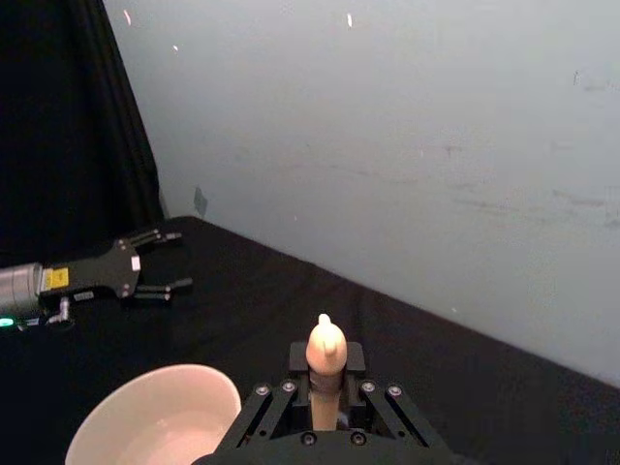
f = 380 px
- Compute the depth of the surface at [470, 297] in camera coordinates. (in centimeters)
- 45.7 centimeters
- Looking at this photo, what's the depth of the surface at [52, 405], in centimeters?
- 41.8 centimeters
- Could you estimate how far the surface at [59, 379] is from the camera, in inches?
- 17.9 inches
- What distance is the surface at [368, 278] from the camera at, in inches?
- 22.5 inches
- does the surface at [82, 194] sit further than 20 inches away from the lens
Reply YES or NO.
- YES
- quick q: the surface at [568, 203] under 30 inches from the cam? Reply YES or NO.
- YES
